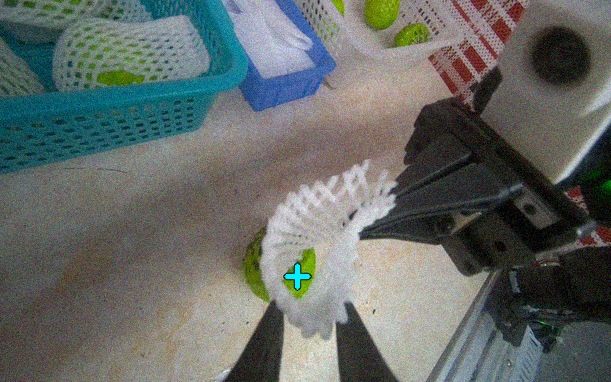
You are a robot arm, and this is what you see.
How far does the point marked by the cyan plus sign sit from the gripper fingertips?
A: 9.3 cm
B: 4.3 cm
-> A
